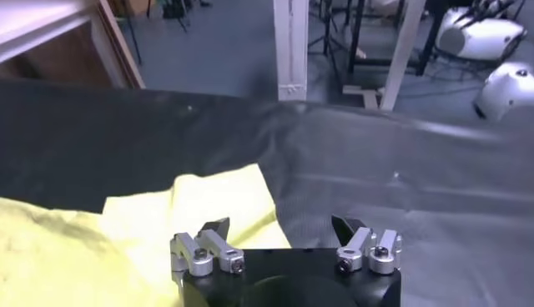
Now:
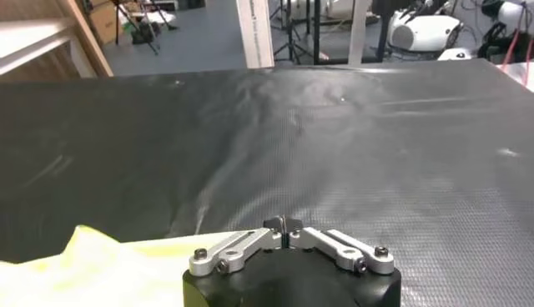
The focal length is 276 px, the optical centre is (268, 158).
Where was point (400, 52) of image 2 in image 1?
[447, 58]
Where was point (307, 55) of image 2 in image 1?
[343, 51]
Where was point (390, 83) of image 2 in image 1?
[463, 153]
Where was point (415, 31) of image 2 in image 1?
[468, 35]
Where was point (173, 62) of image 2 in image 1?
[202, 43]
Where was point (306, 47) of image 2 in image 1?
[343, 41]
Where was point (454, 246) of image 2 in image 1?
out of view
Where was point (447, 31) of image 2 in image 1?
[507, 39]
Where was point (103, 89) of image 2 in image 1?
[103, 105]
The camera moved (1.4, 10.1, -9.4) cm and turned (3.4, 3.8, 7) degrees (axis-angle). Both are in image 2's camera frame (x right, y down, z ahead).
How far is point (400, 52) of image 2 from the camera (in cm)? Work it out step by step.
In image 1: (447, 58)
Lens distortion: small
Without the rotation = (447, 58) rotated by (-3.4, -3.8, -7) degrees = (407, 61)
Shift in y = 61 - 52 = 9 px, too small to triangulate
Depth by eye ≈ 232.0 cm
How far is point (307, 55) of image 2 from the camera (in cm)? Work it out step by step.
In image 1: (343, 51)
Lens distortion: small
Without the rotation = (343, 51) rotated by (-3.4, -3.8, -7) degrees = (310, 64)
Shift in y = 64 - 55 = 9 px, too small to triangulate
Depth by eye ≈ 245.9 cm
